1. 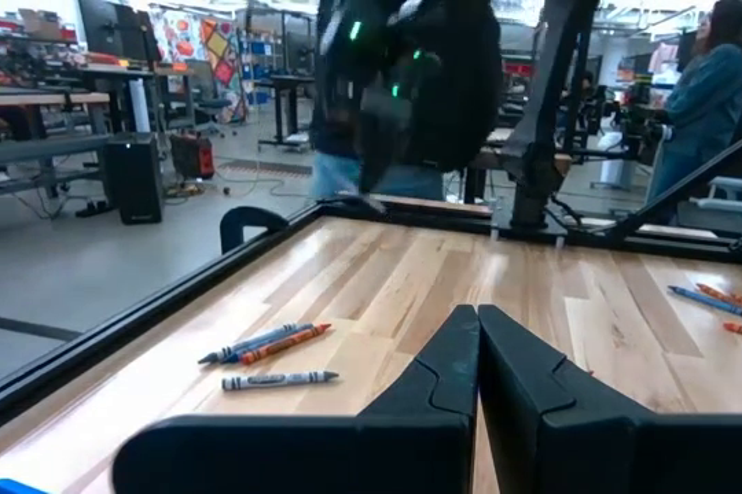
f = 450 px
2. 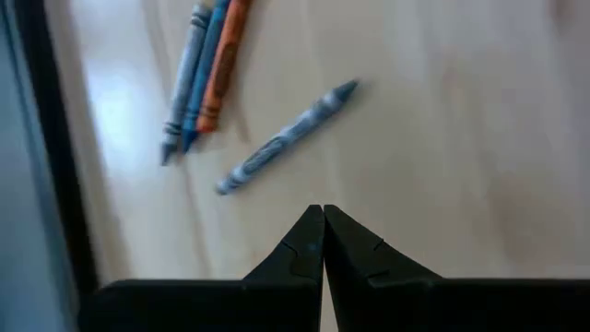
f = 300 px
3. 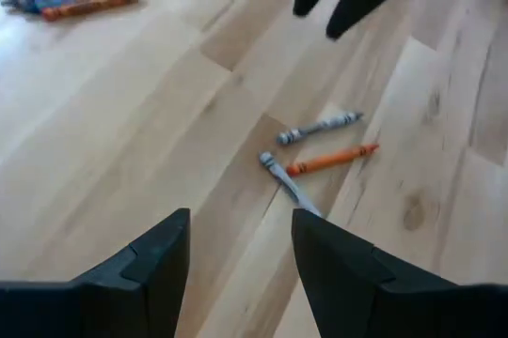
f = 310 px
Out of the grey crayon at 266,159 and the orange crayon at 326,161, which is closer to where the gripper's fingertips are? The grey crayon
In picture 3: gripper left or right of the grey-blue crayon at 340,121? Left
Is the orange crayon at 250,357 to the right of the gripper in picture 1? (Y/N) N
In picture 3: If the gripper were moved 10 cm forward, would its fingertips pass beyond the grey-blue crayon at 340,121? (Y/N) N
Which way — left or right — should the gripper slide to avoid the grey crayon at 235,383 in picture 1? Right
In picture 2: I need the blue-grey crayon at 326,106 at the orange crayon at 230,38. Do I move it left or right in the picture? Left
